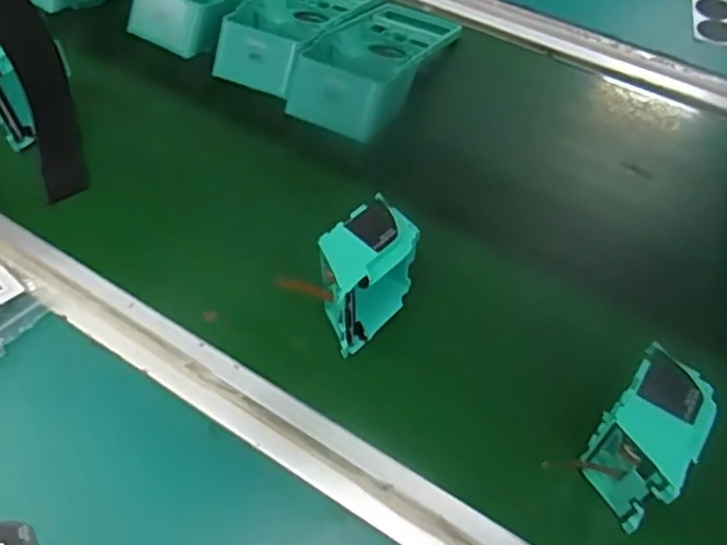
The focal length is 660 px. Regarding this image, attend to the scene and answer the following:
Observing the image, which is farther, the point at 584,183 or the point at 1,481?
the point at 584,183

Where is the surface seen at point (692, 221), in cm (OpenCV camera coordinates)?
(24.2, -3.8, 48.6)

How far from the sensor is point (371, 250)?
38.2cm

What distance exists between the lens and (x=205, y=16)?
55.9 centimetres

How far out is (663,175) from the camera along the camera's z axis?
1.676 feet

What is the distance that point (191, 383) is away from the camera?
40.9 cm

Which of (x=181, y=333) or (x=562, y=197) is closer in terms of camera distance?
(x=181, y=333)

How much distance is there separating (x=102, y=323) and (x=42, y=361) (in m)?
0.042

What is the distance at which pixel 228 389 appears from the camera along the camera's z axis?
16.04 inches

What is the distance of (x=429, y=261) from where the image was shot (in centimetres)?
46.2

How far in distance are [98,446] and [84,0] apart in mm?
444

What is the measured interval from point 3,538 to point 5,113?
317 millimetres

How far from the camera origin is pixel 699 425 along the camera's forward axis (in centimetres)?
32.1

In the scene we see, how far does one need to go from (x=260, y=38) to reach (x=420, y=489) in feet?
1.211

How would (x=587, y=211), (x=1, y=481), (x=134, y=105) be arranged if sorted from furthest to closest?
(x=134, y=105)
(x=587, y=211)
(x=1, y=481)

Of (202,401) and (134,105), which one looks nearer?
(202,401)

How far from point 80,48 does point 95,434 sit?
39.3cm

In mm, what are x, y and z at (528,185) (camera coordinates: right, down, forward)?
(128, -68, 513)

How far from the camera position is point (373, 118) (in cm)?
50.9

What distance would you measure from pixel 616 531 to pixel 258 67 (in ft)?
1.377

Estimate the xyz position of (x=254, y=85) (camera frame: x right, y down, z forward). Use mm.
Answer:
(-90, -154, 545)

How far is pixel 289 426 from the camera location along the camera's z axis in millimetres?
393

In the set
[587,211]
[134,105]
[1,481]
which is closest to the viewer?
[1,481]
